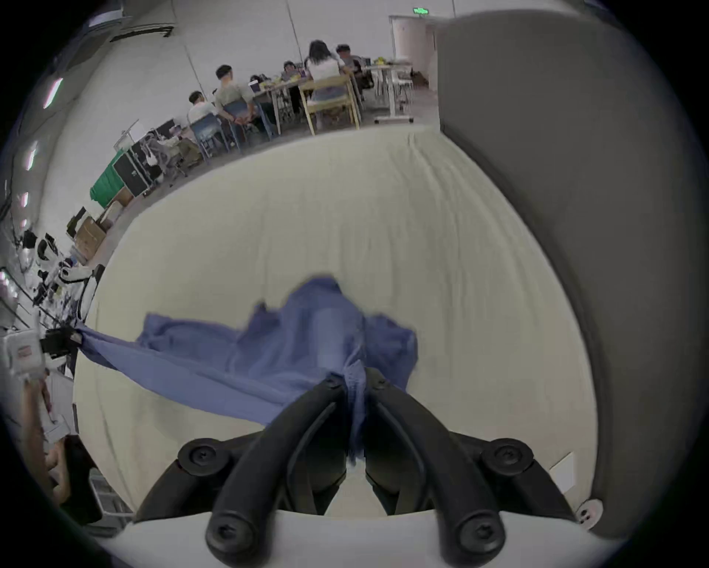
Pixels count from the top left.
Measured from the camera, the spot at pixel <420, 282> is 31.8 cm away.
Measured from the camera, the spot at pixel <497, 250> is 32.7 cm away.
Measured from the camera, the spot at pixel <369, 129> is 73.2 cm away.
Measured from the camera, the spot at pixel <366, 242> is 37.6 cm away.
Measured from the camera, the spot at pixel <486, 151> is 43.4 cm away.
